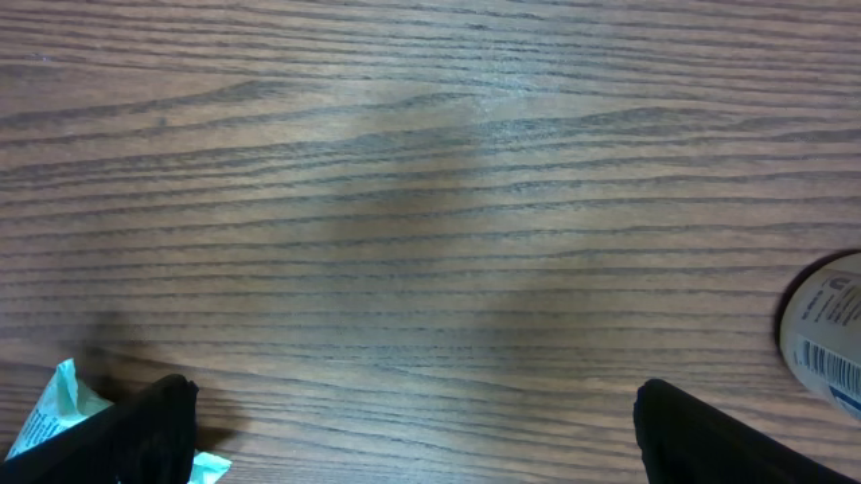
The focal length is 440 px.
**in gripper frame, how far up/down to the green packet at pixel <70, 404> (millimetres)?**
down by 61 millimetres

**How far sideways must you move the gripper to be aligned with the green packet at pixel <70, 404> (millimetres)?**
left by 143 millimetres

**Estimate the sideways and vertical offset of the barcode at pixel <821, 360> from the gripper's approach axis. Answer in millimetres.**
right by 148 millimetres / down by 38 millimetres

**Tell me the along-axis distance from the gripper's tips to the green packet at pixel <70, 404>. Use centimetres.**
around 5.8 centimetres

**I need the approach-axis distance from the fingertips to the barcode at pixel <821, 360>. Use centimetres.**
around 5.8 centimetres

